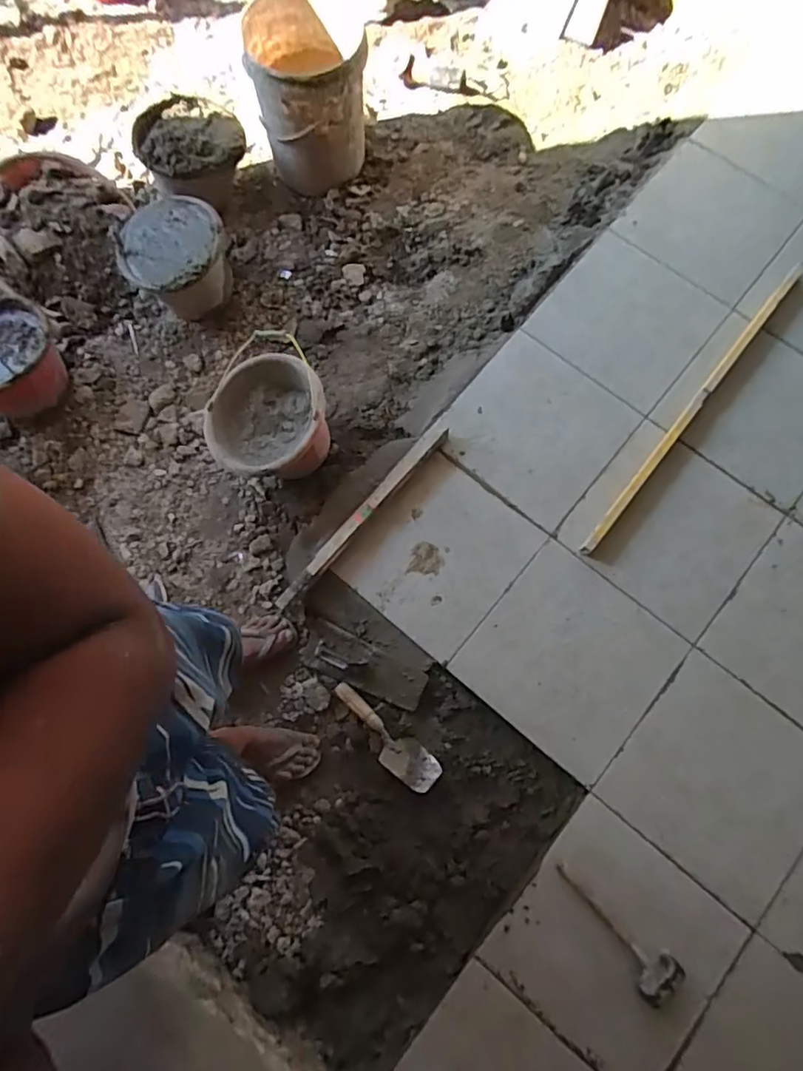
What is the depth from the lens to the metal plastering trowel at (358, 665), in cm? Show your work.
Edges: (308, 639), (421, 696)
True size across the view ≈ 28.9 cm
Apparent size = √((421 − 308)² + (696 − 639)²) = 127 px
Focal length ≈ 570 px
Distance from the camera = focal length × true size / apparent size = 570 × 28.9 / 127 = 129.7 cm
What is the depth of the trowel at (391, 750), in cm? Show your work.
Edges: (334, 692), (439, 778)
True size across the view ≈ 30.1 cm
Apparent size = √((439 − 334)² + (778 − 692)²) = 136 px
Distance from the camera = focal length × true size / apparent size = 570 × 30.1 / 136 = 126.2 cm
